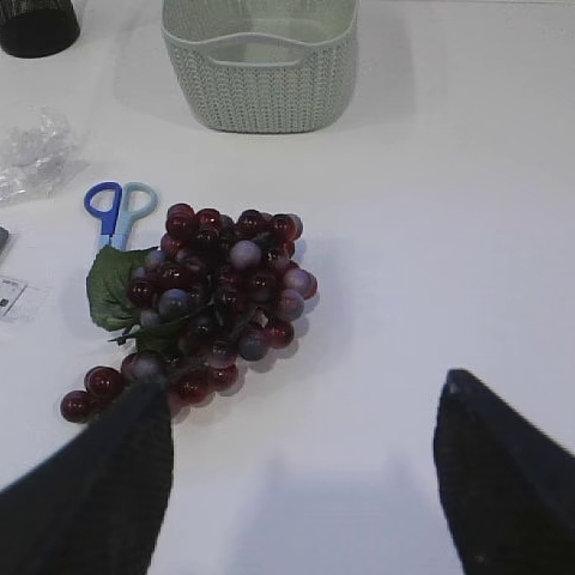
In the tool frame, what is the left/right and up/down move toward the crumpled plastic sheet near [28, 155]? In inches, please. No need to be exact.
Aligning the claw with the crumpled plastic sheet near [28, 155] in the end effector's frame takes 9in to the left and 2in down.
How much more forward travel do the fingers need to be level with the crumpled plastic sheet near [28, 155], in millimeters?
387mm more.
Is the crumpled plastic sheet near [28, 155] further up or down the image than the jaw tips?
In the image, the crumpled plastic sheet near [28, 155] appears further up.
